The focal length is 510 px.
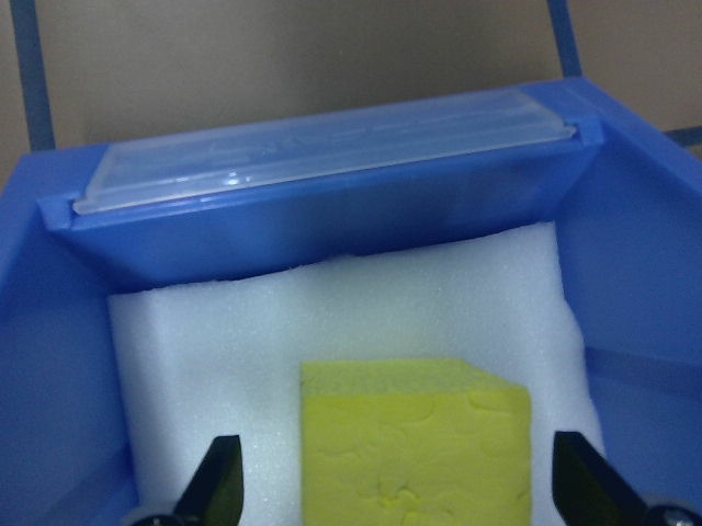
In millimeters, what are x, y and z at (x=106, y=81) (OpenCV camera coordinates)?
(-107, -78, 217)

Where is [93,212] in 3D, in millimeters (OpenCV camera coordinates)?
(-77, -15, 149)

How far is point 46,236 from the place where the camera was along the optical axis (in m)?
0.145

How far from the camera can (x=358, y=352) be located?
187 millimetres

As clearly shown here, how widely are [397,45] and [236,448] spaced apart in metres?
0.186

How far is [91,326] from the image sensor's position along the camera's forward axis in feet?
0.536

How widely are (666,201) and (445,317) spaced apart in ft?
0.267

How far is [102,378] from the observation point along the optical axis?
165mm

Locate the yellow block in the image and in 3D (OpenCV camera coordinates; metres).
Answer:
(414,441), at (0.015, 0.045, 0.129)

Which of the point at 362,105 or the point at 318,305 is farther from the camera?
the point at 362,105

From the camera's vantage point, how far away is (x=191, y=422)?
177mm

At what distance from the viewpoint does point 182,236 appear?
162mm

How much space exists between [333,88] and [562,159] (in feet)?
0.353

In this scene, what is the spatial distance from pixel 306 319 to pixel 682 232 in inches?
4.77

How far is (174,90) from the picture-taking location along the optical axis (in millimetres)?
220

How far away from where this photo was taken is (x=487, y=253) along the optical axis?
0.643 ft

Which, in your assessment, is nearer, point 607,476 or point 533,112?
point 607,476

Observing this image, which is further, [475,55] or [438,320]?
[475,55]
